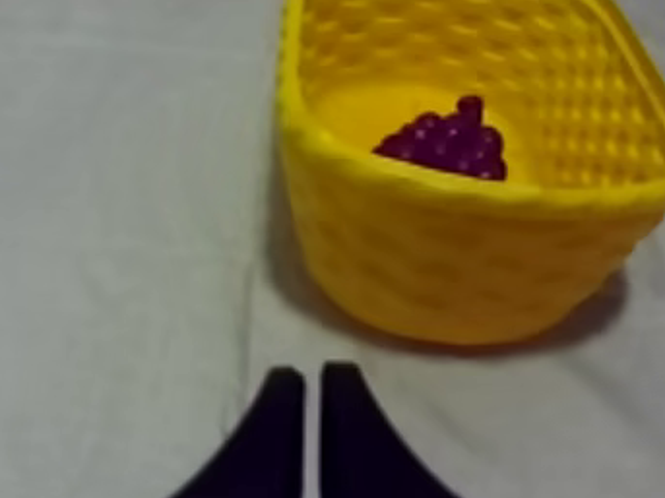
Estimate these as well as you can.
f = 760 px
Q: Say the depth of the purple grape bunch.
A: Approximately 36.7cm.
